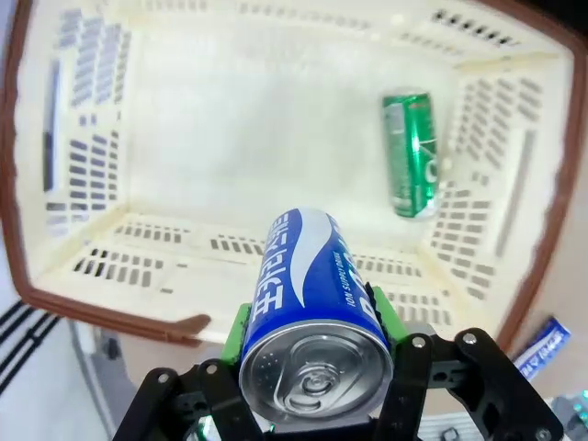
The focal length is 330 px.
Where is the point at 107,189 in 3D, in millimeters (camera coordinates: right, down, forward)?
(-204, -40, 324)

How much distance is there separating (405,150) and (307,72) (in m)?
0.133

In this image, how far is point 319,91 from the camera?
338 millimetres

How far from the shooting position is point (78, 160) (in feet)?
0.836

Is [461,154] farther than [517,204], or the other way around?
[461,154]

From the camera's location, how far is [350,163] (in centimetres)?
36.4

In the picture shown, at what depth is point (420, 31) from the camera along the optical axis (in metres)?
0.238

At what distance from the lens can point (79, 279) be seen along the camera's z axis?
0.226 metres

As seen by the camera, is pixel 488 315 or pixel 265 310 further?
pixel 488 315

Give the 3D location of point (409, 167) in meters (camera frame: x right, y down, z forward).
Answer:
(0.114, -0.058, 0.317)

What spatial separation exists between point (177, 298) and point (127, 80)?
0.248 meters

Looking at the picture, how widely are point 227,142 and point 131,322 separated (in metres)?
0.225

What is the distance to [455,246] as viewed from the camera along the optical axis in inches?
12.20

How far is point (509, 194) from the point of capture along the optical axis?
232 millimetres

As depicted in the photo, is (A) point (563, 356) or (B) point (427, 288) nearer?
(B) point (427, 288)

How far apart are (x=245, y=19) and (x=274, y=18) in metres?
0.035

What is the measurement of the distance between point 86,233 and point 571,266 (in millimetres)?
681

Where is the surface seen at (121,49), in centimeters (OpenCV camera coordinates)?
(-18.1, -18.4, 28.1)

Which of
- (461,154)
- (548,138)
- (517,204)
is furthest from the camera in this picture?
(461,154)

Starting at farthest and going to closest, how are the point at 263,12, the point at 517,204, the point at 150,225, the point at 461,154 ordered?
the point at 150,225
the point at 461,154
the point at 263,12
the point at 517,204

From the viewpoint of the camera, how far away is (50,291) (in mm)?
197

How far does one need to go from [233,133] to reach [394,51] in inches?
7.90

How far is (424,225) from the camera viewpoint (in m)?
0.382
